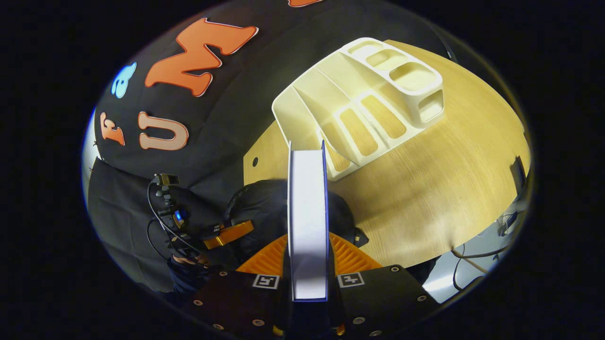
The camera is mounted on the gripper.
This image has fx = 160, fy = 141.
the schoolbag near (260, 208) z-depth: 30.6 cm
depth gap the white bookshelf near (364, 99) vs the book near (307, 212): 24.2 cm
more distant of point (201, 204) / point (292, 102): point (201, 204)
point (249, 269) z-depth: 7.7 cm
